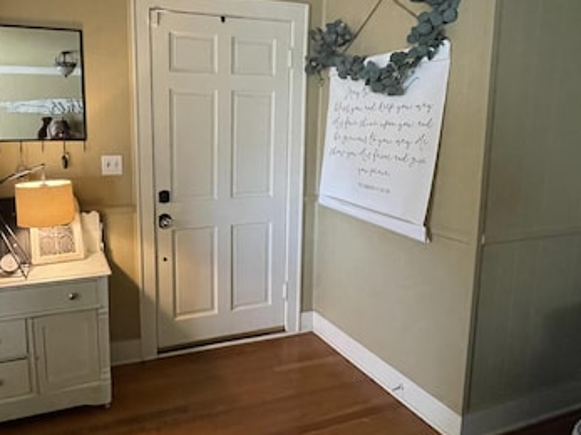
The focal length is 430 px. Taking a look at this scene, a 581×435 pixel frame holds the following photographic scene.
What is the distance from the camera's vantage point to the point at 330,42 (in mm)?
2480

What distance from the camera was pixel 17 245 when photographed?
1919mm

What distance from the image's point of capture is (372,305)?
2516mm

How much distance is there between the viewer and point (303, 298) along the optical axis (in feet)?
9.88

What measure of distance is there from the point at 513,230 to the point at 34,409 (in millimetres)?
2255

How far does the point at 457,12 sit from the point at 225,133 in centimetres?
129

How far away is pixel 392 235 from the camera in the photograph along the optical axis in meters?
2.32

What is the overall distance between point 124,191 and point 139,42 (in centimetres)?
82

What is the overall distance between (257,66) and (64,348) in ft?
6.03

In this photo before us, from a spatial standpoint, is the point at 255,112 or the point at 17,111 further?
the point at 255,112

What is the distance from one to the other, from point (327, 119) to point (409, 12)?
780mm

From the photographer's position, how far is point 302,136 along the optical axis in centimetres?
272

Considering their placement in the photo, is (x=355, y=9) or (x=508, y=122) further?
(x=355, y=9)

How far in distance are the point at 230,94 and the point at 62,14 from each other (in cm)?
99

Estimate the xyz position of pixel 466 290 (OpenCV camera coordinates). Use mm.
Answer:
(702, 289, 1987)

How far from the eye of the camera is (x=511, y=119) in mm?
1873

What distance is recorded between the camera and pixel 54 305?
1.86 metres

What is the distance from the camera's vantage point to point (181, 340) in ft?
8.65

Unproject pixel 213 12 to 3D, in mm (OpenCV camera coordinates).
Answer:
(-445, -1163, 2315)

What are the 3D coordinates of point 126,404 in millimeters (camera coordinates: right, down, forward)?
(-840, 931, 2140)

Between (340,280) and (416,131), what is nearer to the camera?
(416,131)
